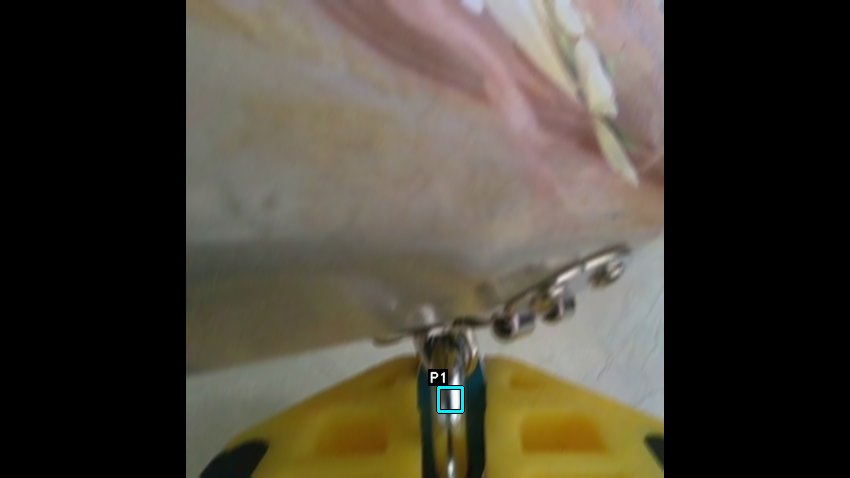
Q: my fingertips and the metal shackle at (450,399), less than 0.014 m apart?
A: No
